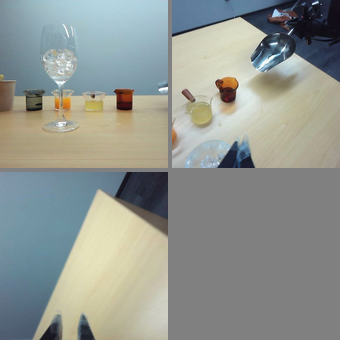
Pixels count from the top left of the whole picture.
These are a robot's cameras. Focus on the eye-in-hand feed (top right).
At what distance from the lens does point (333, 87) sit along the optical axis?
61.4 centimetres

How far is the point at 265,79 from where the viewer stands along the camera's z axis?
23.25 inches

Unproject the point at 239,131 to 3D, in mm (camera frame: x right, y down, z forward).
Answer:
(-46, 132, 441)

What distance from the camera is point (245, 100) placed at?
0.51 meters

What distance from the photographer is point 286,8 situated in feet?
9.54

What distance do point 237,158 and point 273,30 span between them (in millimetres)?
2426

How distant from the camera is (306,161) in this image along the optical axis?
41.2cm

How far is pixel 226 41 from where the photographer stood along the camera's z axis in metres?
0.71

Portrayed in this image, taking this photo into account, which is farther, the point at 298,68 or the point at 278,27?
the point at 278,27

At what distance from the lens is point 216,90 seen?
0.52 meters

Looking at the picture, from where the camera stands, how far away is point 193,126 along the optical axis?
431mm

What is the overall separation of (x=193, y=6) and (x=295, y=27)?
5.282 ft

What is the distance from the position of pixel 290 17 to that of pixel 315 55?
881mm

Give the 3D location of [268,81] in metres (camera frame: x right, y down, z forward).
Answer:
(0.045, -0.010, 0.585)

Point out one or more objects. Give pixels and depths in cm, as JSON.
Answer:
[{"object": "ice scoop", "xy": [273, 51], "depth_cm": 53.5}, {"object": "handle", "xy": [291, 32], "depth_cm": 59.1}]

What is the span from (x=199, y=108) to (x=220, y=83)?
0.310 feet

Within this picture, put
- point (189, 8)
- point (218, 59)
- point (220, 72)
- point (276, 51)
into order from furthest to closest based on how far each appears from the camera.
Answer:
point (189, 8), point (218, 59), point (220, 72), point (276, 51)

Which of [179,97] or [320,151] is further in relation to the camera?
[179,97]
